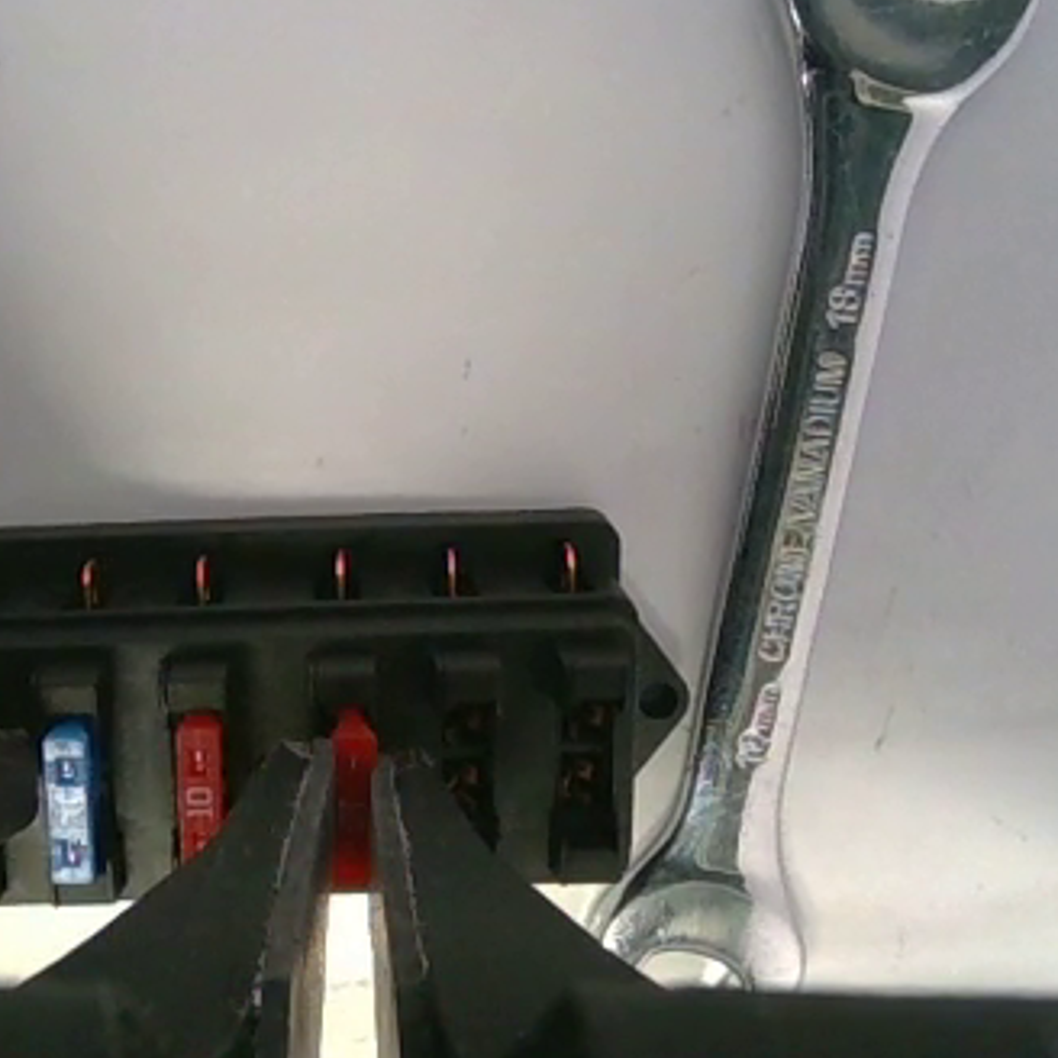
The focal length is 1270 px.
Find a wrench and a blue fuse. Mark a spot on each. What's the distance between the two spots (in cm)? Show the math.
Wrench: pixel (898, 46), depth ≈ 15.8 cm
Blue fuse: pixel (75, 788), depth ≈ 14.8 cm
Offset across the image ≈ 13.6 cm
Depth offset = 15.8 - 14.8 = 1.0 cm
Distance = sqrt(offset across the image^2 + depth offset^2) = sqrt(13.6^2 + 1.0^2) = 13.6 cm
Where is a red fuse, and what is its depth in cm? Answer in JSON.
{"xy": [204, 788], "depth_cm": 14.9}
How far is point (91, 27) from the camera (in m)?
0.159
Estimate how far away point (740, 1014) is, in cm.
3.3
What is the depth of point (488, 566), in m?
0.166
